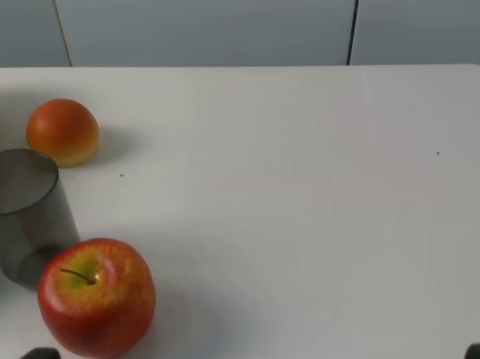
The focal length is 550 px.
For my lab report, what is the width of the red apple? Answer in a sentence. The red apple is approximately 7.3 cm in width.
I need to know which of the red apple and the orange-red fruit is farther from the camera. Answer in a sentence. Of the red apple and the orange-red fruit, the more remote from the camera is the orange-red fruit.
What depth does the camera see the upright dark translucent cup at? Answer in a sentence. Measured from the camera, the upright dark translucent cup is 37.2 cm away.
